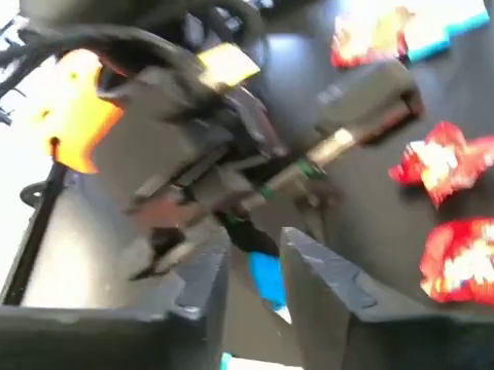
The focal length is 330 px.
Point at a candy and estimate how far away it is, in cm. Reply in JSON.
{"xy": [480, 266], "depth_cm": 19.3}
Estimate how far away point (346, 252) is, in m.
0.27
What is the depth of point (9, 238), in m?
2.75
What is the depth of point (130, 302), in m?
0.38
